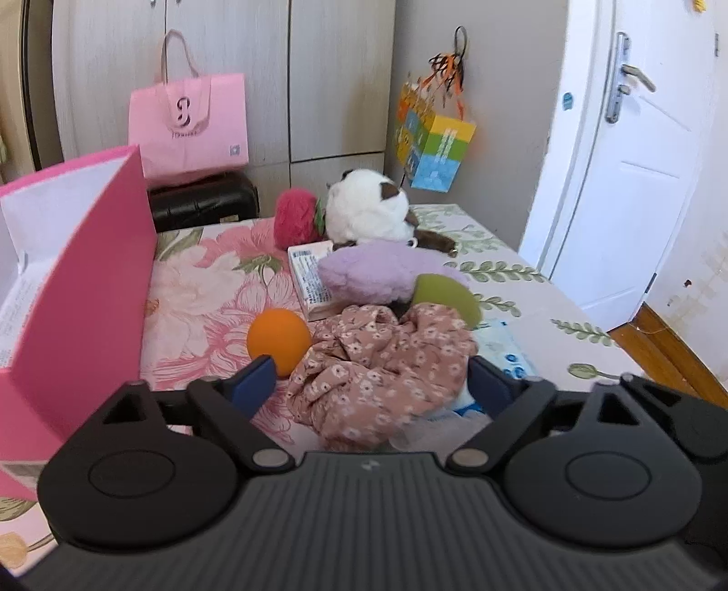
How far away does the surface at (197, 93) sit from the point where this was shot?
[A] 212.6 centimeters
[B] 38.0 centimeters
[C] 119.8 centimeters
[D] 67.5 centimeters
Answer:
D
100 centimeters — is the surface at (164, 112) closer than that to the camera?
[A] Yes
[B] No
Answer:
A
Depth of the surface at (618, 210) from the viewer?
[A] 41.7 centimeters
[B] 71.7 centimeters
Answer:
B
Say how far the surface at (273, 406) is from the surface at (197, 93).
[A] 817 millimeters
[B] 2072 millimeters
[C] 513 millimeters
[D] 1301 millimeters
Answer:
A
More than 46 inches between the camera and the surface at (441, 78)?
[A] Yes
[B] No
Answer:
B
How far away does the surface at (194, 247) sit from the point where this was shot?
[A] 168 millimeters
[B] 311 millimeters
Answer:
B
